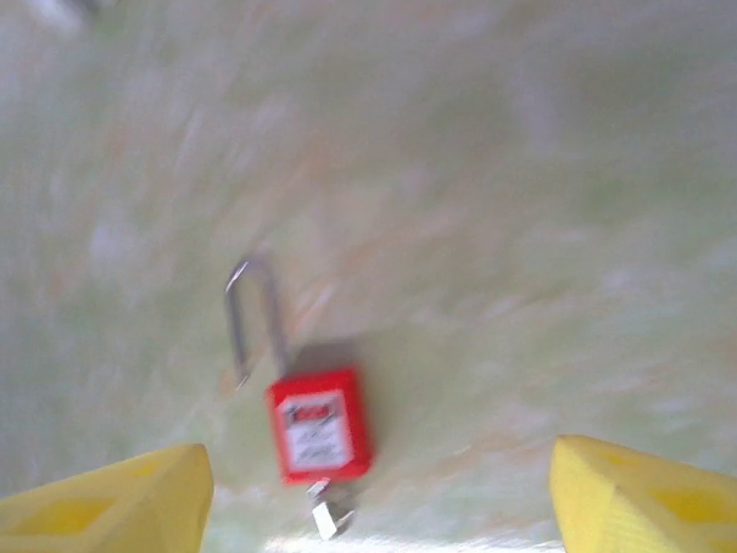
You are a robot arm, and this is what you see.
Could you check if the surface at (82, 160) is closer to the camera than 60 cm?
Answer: Yes
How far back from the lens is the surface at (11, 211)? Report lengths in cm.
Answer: Approximately 28.1 cm
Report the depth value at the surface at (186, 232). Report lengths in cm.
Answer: Approximately 24.7 cm
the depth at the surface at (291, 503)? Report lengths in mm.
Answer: Approximately 232 mm
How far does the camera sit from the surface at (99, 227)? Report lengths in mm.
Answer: Approximately 263 mm
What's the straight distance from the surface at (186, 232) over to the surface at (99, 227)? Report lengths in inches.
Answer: Approximately 2.3 in
